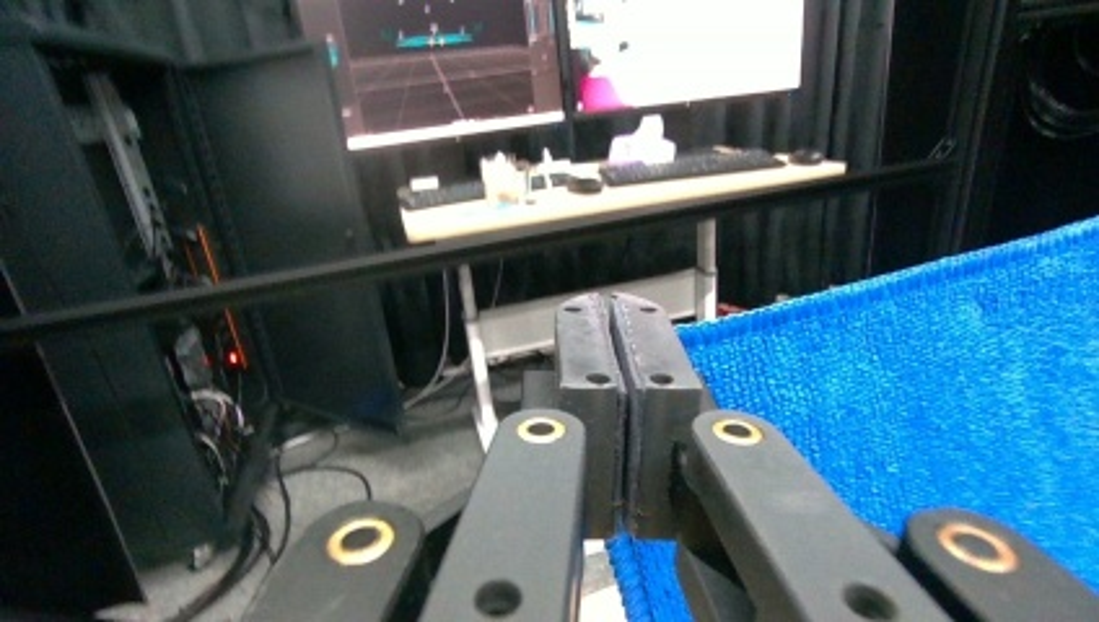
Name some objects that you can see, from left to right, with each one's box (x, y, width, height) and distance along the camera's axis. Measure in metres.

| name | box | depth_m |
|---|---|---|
| black metal cabinet | [0, 23, 228, 583] | 1.120 |
| computer monitor | [298, 0, 267, 150] | 1.302 |
| black keyboard | [397, 174, 171, 36] | 1.331 |
| white desk | [402, 161, 443, 287] | 1.638 |
| computer monitor | [565, 0, 239, 117] | 1.456 |
| black computer mouse | [565, 176, 39, 18] | 1.248 |
| black keyboard | [601, 148, 184, 39] | 1.341 |
| black computer mouse | [788, 148, 36, 18] | 1.314 |

